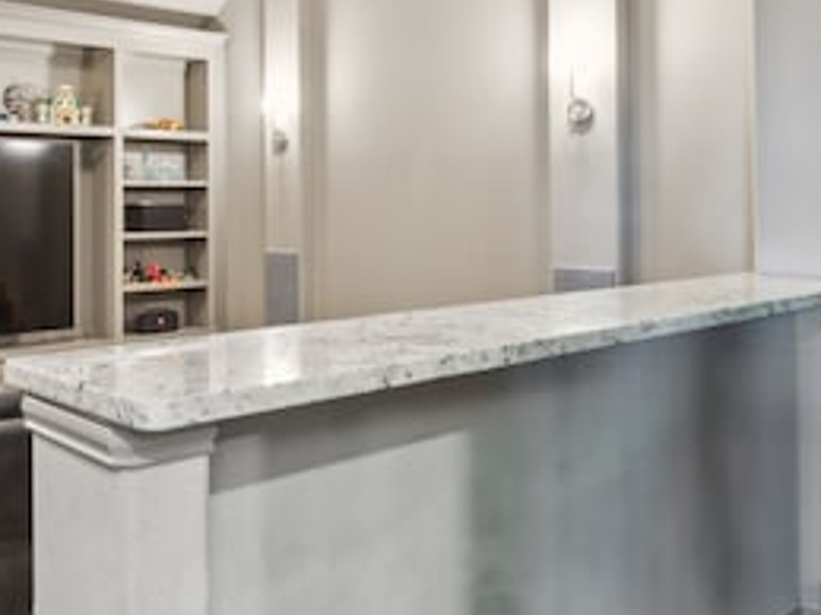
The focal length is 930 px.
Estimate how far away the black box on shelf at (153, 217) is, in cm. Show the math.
Edges: (123, 217), (191, 217)
True span ≈ 40.8 cm
Span in the image = 191 − 123 = 68 px
Depth = focal length × true span ÷ span in the image = 930 × 40.8 ÷ 68 = 558.0 cm
